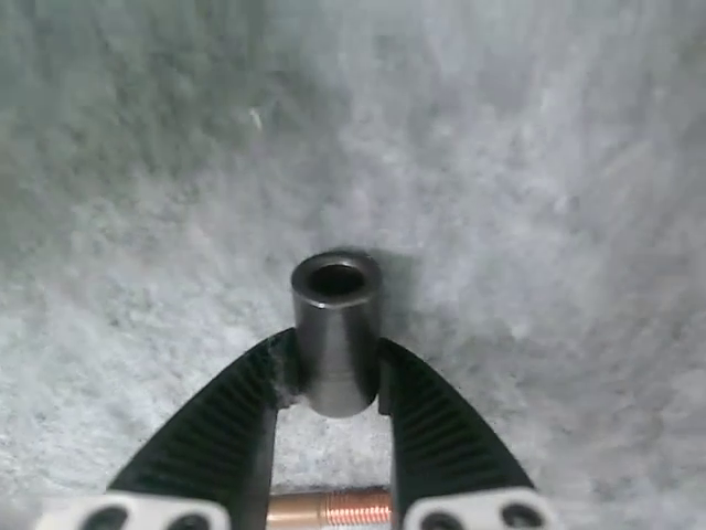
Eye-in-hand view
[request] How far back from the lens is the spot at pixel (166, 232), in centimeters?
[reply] From the lens, the spot at pixel (166, 232) is about 11.3 cm away.
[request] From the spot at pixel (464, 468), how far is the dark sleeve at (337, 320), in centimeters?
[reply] As the crow flies, the spot at pixel (464, 468) to the dark sleeve at (337, 320) is 3.5 cm.
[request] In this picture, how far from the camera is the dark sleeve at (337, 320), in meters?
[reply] The dark sleeve at (337, 320) sits 0.096 m from the camera.
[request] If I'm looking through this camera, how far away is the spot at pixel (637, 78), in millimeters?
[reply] The spot at pixel (637, 78) has a depth from the camera of 85 mm.
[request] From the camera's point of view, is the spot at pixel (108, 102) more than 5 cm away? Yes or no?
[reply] Yes.
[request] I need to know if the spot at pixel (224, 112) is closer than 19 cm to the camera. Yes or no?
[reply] Yes.
